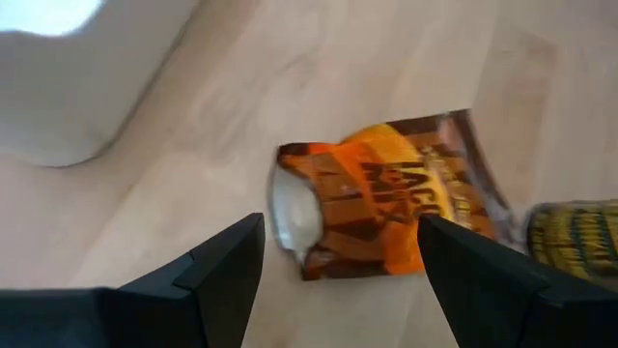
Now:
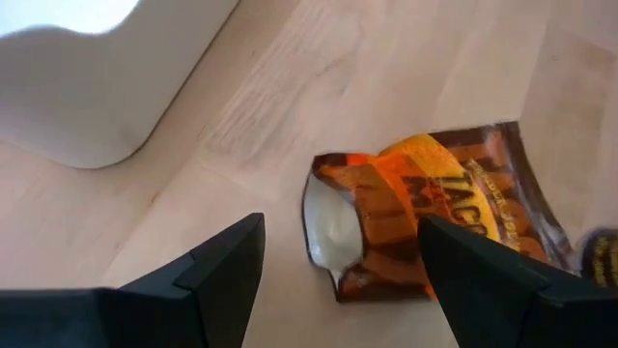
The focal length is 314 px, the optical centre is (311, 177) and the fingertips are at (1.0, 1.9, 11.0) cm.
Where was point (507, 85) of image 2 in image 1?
[459, 77]
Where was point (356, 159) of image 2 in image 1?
[317, 149]
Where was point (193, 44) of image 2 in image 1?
[159, 44]
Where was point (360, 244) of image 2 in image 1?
[320, 226]
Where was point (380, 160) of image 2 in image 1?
[341, 149]
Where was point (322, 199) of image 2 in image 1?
[286, 187]
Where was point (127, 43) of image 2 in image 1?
[93, 46]
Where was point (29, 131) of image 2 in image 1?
out of view
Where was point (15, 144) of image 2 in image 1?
out of view
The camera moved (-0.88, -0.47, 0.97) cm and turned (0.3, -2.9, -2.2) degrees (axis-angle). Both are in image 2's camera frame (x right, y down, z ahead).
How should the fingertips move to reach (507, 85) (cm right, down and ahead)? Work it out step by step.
In image 1: (459, 77)
Lens distortion: small
With the camera's turn undone = (459, 77) rotated by (-0.3, 2.9, 2.2) degrees = (482, 82)
Disparity in x = 482 - 507 = -25 px
Pixels from centre = 482 - 311 = 171 px
Depth = (focal length * move right - pixels from centre * move ahead) / disparity = (314 * (-0.88) - 171 * 0.97) / (-25) = (-276.32 - 165.87) / (-25) = -442.19 / (-25) = 17.7 cm
Right of the camera ~ 11.2 cm
Down from the camera ~ -5.2 cm
Offset = (right, down, depth) - fingertips = (11.2, -5.2, 17.7) - (1.0, 1.9, 11.0) = (10.2, -7.1, 6.7) cm
If I closed now, would that point be between the fingertips? no
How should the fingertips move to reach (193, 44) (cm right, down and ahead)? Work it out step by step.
In image 1: (159, 44)
Lens distortion: small, but the point shifts too little to triangulate reliably
Estimated depth ~ 13.9 cm
Right of the camera = (x - centre x) * depth / focal length = (193 - 311) * 13.9 / 314 = -5.2 cm
Down from the camera = (y - centre y) * depth / focal length = (44 - 177) * 13.9 / 314 = -5.9 cm
Offset = (right, down, depth) - fingertips = (-5.2, -5.9, 13.9) - (1.0, 1.9, 11.0) = (-6.2, -7.8, 2.9) cm
If I closed now, would that point be between the fingertips? no
